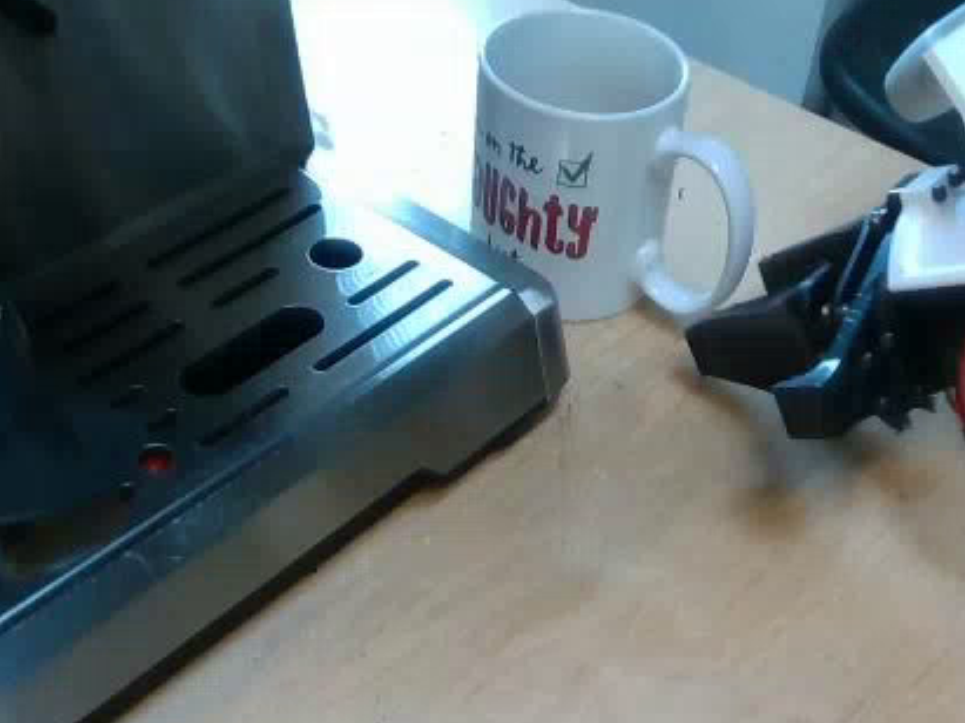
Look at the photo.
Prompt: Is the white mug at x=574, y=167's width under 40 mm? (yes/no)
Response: no

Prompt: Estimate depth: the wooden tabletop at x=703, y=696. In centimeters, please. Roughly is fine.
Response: Roughly 45 cm from the viewpoint.

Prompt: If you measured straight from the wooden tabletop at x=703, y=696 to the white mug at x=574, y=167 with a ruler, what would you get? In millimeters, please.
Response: My estimate is 202 mm.

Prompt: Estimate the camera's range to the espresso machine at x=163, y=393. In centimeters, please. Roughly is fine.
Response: Close to 44 cm.

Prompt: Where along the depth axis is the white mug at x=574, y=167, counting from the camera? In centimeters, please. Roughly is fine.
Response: Maybe 52 cm.

